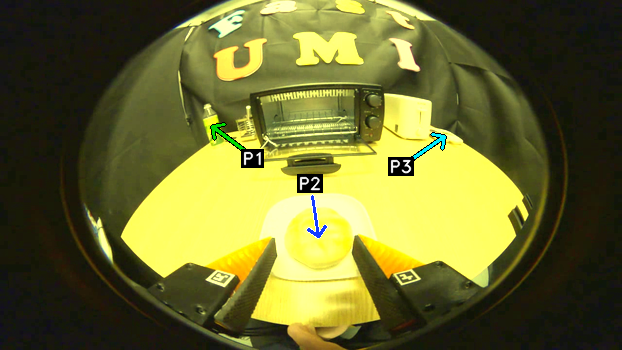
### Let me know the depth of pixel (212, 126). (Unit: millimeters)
470mm

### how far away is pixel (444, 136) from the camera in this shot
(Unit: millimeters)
435mm

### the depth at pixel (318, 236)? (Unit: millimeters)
144mm

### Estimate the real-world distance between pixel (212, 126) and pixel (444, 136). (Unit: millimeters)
886mm

